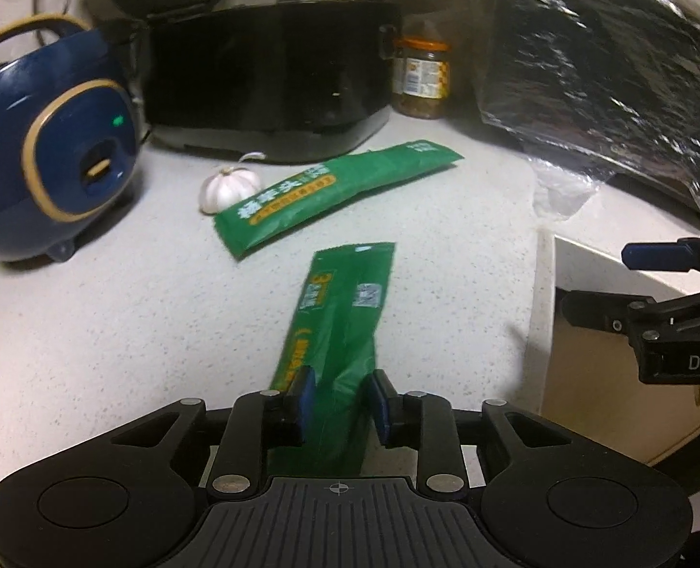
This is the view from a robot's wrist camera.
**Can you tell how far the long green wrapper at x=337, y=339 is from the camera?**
From where the picture was taken, the long green wrapper at x=337, y=339 is about 0.172 meters away.

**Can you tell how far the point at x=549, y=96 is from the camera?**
From where the picture was taken, the point at x=549, y=96 is about 0.324 meters away.

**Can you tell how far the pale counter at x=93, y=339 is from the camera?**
From where the picture was taken, the pale counter at x=93, y=339 is about 0.194 meters away.

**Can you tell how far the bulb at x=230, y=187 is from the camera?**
From where the picture was taken, the bulb at x=230, y=187 is about 0.271 meters away.

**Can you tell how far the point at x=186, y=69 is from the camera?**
From where the picture was taken, the point at x=186, y=69 is about 0.300 meters away.

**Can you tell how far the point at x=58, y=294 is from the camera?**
From where the picture was taken, the point at x=58, y=294 is about 0.222 meters away.

